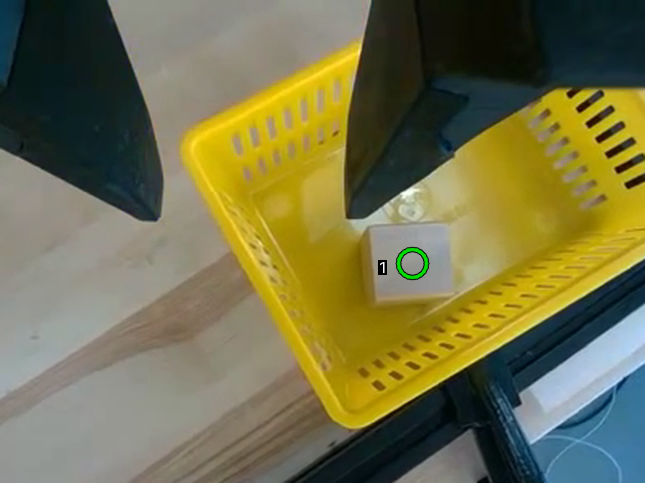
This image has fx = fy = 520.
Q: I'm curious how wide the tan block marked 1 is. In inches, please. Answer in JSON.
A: {"value_in": 1.2}
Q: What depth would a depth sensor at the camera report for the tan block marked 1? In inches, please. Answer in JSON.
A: {"value_in": 7.6}
